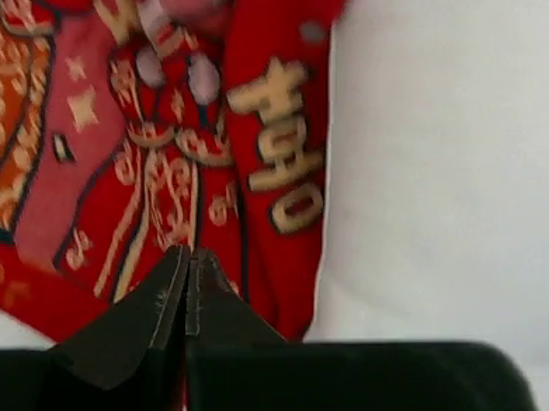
Distance of the spot at x=187, y=192 from camera < 600 mm? Return JSON. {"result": true}
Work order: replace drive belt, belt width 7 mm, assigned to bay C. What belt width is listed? 7 mm
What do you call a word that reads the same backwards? A palindrome
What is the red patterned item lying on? It is lying on a plain white surface.
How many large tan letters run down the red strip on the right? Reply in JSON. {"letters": 4}
How far is the printed figures at x=41, y=93 from where the picture was taken, in mm? Return JSON. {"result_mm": 307}
The spot at x=68, y=258 or the spot at x=430, y=91: which one is nearer the camera? Return JSON. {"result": "spot at x=430, y=91"}
Distance of the spot at x=181, y=32 from the lens, in mm? Return JSON. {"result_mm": 296}
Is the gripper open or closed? The gripper looks closed.
